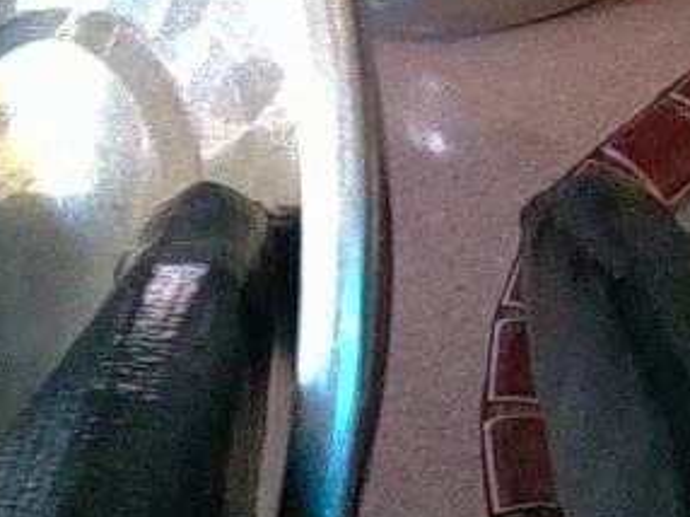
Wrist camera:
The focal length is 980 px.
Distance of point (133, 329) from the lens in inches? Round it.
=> 3
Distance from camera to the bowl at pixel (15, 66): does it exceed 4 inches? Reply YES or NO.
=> YES
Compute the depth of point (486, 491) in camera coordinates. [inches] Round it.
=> 6
